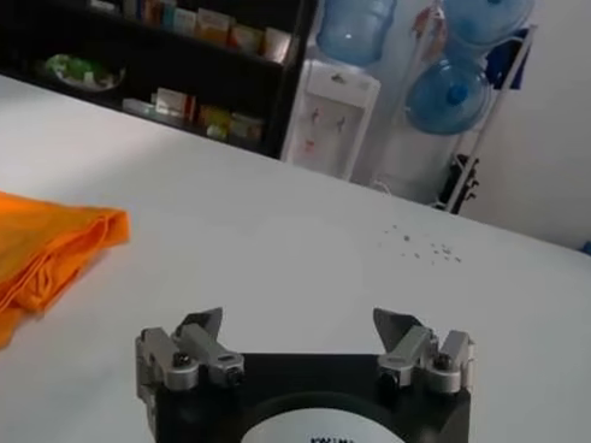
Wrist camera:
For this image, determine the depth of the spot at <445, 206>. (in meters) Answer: 1.654 m
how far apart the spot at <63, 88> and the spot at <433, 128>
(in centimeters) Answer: 161.1 cm
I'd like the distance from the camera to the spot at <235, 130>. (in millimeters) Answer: 1849 mm
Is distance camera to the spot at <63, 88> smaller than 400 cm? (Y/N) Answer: Y
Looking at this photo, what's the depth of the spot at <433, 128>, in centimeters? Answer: 150.1 cm
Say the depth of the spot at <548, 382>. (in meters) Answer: 0.355 m
